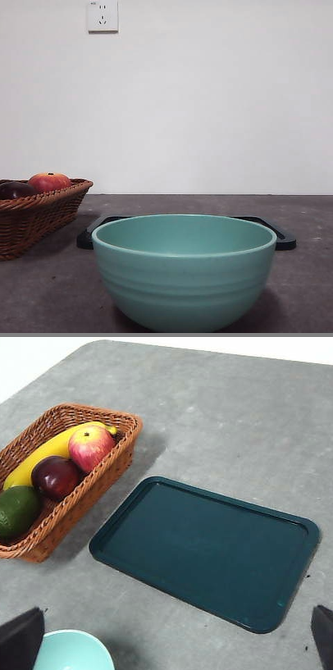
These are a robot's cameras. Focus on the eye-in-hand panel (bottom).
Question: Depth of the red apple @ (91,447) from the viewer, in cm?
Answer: 54 centimetres.

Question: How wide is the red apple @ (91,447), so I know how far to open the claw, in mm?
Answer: 67 millimetres.

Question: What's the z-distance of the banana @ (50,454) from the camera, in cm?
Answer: 58 centimetres.

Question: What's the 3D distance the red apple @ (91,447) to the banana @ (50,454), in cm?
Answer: 9 centimetres.

